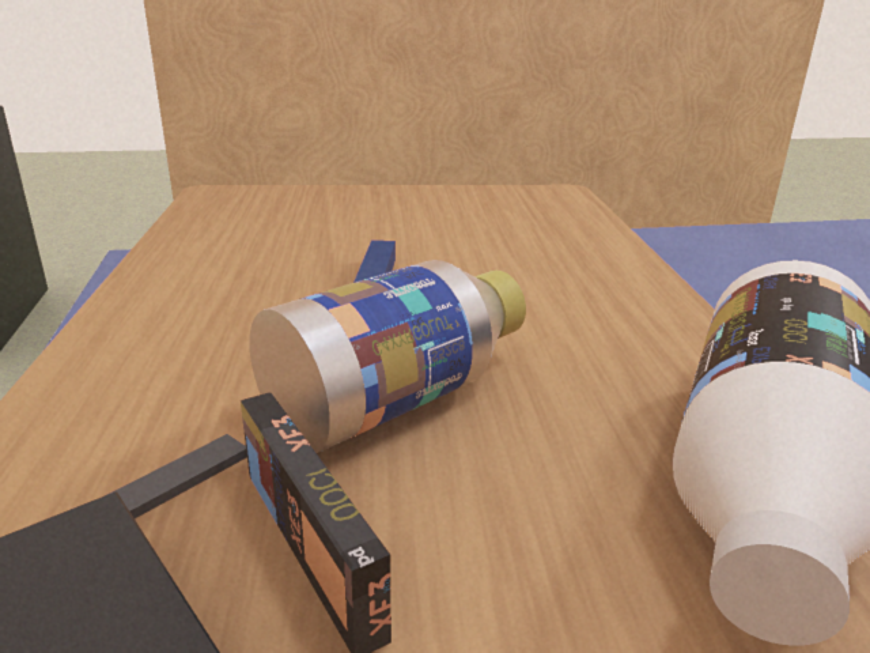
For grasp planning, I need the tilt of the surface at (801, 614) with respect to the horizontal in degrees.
90
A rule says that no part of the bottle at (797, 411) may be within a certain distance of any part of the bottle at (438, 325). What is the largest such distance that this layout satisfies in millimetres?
76
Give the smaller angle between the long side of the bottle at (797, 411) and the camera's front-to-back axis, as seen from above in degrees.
25
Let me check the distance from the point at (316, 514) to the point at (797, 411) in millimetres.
132
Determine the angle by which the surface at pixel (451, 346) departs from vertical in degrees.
15
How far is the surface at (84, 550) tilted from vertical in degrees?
90
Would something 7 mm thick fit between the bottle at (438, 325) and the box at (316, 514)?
yes
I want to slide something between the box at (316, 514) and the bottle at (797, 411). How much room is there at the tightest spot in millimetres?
79
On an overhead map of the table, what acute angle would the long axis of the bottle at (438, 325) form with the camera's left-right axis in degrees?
41
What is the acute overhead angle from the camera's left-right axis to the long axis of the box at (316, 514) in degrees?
59
